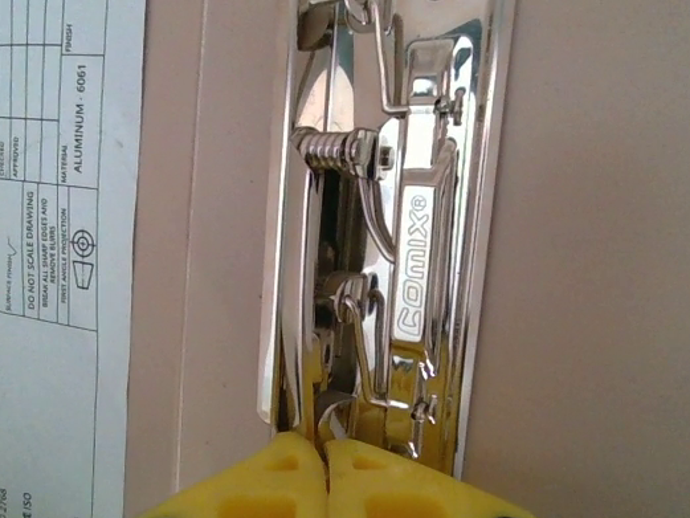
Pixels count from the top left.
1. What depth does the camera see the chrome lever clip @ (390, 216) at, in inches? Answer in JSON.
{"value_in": 3}
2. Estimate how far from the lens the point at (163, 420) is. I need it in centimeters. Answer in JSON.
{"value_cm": 10}
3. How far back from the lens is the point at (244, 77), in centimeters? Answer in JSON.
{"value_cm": 9}
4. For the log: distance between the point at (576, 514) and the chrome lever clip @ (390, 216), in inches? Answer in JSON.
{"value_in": 2}
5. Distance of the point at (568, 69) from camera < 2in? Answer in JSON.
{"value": false}
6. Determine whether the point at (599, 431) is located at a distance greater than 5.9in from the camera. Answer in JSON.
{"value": false}
